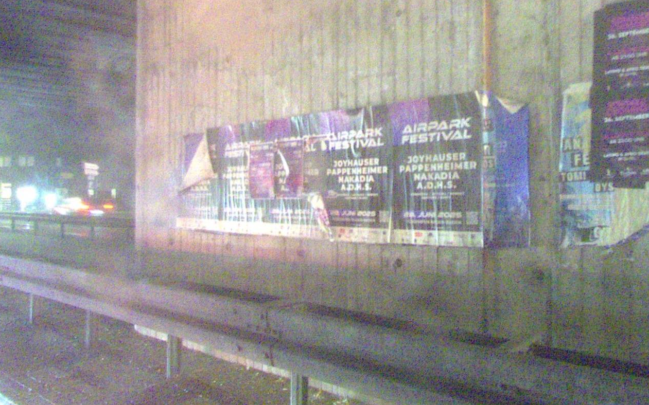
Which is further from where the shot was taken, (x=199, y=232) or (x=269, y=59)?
(x=199, y=232)

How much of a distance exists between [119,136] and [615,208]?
4.25 meters

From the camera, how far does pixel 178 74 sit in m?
4.64

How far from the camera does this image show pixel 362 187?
10.7 feet

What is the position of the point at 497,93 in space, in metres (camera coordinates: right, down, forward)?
(0.94, -0.58, 2.72)

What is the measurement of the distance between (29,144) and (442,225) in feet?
213

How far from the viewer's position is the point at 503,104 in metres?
2.70

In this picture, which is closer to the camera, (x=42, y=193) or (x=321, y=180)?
(x=321, y=180)

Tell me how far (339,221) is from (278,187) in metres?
0.67

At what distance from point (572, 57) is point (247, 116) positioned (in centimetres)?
238

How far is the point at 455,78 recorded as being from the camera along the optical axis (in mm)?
2818

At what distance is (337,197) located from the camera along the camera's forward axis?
3.41m

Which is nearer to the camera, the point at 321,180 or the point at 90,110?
the point at 321,180

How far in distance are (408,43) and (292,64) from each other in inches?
38.5

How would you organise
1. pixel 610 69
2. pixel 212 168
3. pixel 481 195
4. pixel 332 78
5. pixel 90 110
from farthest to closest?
pixel 90 110 → pixel 212 168 → pixel 332 78 → pixel 481 195 → pixel 610 69

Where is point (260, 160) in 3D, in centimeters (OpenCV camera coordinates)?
(-48, -31, 390)

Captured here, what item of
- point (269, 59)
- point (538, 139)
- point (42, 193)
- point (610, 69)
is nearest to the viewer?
point (610, 69)

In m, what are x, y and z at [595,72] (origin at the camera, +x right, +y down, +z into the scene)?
(1.27, -0.59, 2.34)

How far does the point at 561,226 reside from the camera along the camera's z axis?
2503 millimetres

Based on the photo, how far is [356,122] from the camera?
327 cm

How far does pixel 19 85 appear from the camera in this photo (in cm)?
1664

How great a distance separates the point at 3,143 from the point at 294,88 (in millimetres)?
65748

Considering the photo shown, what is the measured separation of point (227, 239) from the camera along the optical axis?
4145 mm
